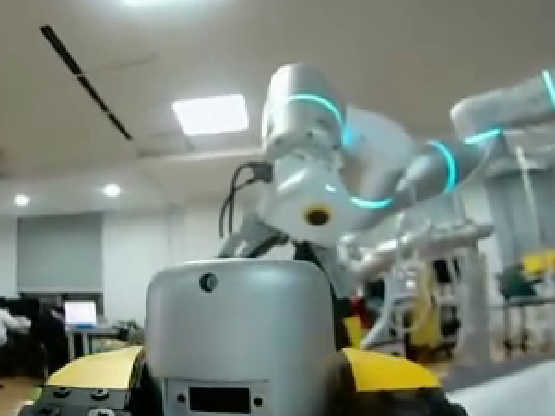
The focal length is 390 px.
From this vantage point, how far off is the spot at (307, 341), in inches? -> ~3.6 in
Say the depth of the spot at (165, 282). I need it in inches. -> ~3.8 in
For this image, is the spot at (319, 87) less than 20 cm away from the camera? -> no
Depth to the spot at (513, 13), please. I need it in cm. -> ~227.3 cm
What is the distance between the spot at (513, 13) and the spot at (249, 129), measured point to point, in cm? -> ~259.6 cm
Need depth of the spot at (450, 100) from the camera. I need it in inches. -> ~138.5 in
